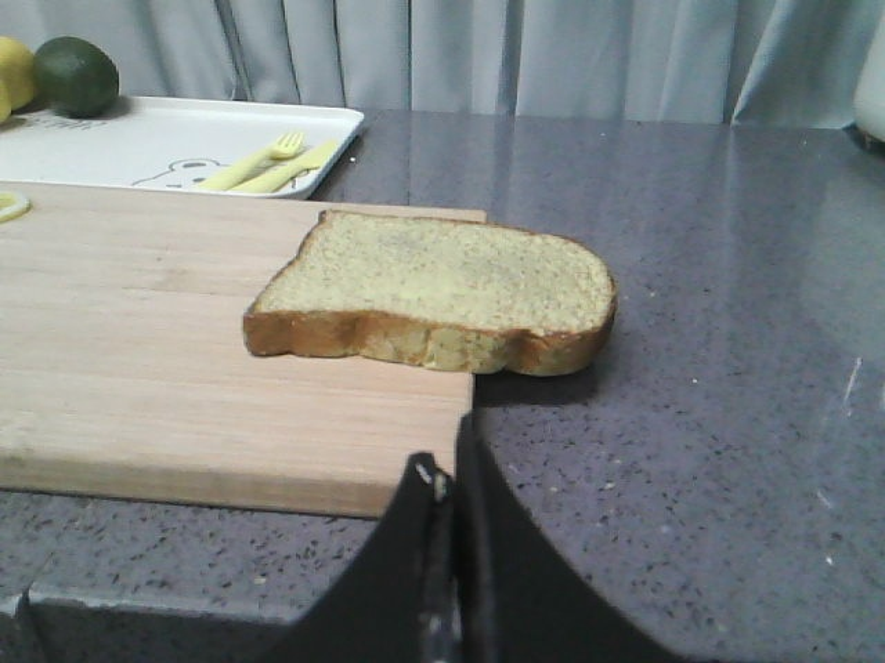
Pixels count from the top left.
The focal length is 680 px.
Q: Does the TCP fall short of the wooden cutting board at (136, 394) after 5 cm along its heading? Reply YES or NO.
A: YES
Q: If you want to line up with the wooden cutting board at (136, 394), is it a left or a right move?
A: Left
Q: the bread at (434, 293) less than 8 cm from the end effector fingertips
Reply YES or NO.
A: NO
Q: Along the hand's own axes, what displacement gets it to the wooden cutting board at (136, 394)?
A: 10.8 cm to the left; 3.8 cm down; 11.4 cm forward
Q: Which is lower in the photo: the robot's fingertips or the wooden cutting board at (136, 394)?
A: The robot's fingertips
